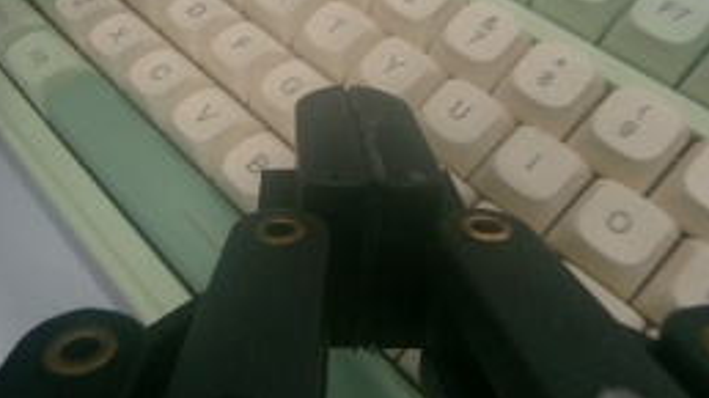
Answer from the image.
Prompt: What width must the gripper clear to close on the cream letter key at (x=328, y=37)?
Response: Something like 18 millimeters.

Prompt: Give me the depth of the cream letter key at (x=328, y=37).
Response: It's about 142 millimeters away.

